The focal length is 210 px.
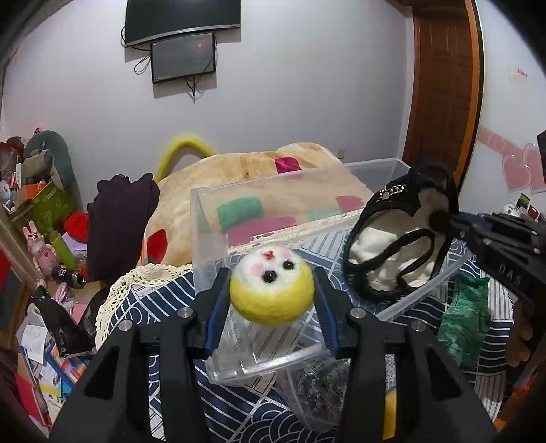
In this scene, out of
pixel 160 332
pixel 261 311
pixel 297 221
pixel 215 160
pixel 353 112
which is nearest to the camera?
pixel 160 332

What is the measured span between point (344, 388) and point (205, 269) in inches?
4.76

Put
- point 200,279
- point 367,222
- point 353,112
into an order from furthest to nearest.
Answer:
point 353,112 > point 367,222 > point 200,279

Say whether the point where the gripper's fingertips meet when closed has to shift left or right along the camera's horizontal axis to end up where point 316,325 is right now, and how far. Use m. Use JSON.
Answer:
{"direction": "right", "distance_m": 0.036}

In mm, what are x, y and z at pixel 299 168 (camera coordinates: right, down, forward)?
(87, -172, 683)

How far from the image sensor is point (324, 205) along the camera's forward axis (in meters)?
0.235

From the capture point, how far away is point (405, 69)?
1363mm

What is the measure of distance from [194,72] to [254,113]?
19.84 inches

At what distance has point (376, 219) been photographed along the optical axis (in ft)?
0.524

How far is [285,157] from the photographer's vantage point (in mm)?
698

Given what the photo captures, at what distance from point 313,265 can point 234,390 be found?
0.138 m

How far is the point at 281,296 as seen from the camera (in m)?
0.094

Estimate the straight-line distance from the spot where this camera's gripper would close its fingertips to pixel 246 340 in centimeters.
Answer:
6.5

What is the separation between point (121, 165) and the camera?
1.127 m

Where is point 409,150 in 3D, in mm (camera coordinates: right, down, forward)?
(1438, -737, 1791)

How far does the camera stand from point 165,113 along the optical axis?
1073 mm

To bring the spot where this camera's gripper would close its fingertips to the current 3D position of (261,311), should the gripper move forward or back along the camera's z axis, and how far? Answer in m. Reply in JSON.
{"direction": "back", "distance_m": 0.038}

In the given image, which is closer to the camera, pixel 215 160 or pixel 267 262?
pixel 267 262

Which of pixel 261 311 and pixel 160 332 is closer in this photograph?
pixel 160 332

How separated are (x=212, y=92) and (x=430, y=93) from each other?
1.892m

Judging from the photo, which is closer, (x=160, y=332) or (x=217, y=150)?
(x=160, y=332)

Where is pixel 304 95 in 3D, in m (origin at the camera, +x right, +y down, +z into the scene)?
(0.225, -0.907, 1.320)

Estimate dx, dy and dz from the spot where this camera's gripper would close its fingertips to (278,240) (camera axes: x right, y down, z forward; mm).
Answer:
(6, -13, 100)

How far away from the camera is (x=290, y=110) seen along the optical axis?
136.4cm

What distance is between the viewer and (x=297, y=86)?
126.2 centimetres

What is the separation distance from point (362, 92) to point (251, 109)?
38.47 inches

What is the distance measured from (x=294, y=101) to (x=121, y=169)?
4.314ft
